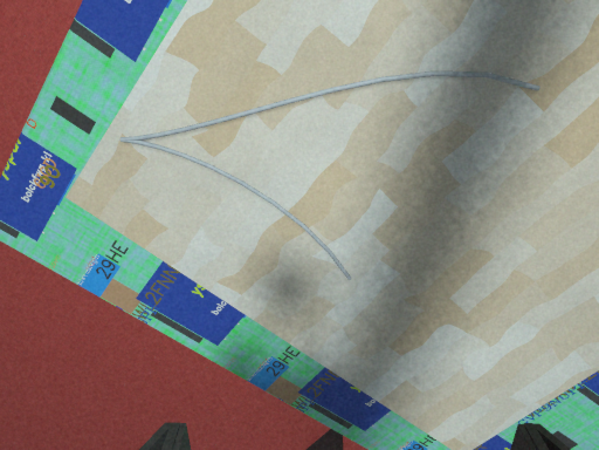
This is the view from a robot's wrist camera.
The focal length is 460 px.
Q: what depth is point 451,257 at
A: Point 451,257 sits about 36.6 cm away.
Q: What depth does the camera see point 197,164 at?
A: Roughly 34.0 cm from the viewpoint.
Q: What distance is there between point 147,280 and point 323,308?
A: roughly 15.1 cm
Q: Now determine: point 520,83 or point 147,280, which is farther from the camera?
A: Point 147,280 is the farther one.
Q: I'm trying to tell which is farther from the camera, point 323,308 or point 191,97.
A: Point 323,308 lies farther out.
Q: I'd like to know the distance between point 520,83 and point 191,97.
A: Best guess: 21.8 cm.
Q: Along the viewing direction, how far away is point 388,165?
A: About 33.3 cm.
